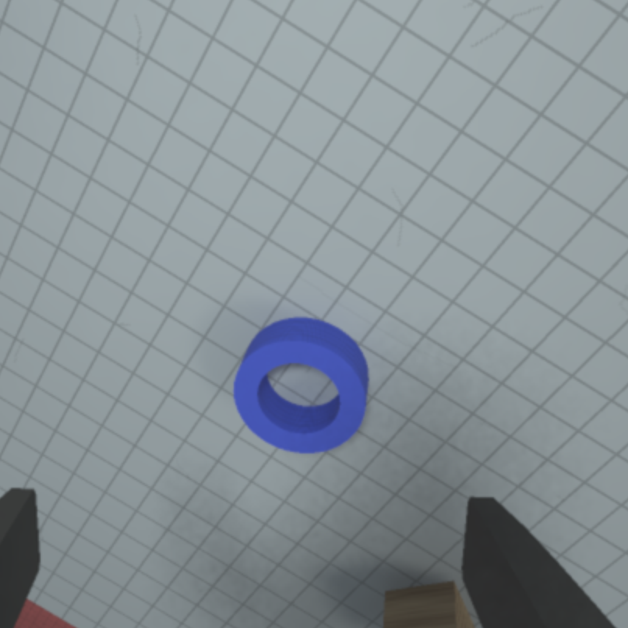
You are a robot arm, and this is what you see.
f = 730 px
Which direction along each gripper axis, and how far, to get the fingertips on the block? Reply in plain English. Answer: Estimate: 75 mm to the right, 135 mm down and 143 mm forward.
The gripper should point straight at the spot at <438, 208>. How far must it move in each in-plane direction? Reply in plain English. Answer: 65 mm to the right and 44 mm up to line up with the spot at <438, 208>.
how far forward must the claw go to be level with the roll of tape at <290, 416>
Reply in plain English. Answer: About 150 mm.
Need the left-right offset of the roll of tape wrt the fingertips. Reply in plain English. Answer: Should be 16 mm to the right.
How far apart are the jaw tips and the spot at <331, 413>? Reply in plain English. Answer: The gap is 153 mm.
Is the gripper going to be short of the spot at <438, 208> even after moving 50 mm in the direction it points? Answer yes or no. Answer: Yes.
